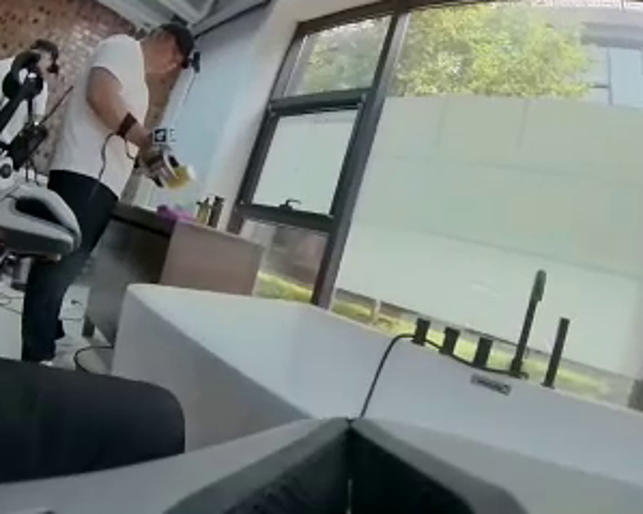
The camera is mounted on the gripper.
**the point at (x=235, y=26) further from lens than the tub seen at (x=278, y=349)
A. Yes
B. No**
A

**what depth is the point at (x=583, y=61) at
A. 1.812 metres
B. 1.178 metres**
B

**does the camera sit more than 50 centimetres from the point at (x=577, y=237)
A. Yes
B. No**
A

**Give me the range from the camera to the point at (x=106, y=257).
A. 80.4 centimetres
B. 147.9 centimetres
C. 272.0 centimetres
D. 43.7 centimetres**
B

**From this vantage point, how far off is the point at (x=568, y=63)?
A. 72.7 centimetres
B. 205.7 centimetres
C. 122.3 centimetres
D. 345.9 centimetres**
C

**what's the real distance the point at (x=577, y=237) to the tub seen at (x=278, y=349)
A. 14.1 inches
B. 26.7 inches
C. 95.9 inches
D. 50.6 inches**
D

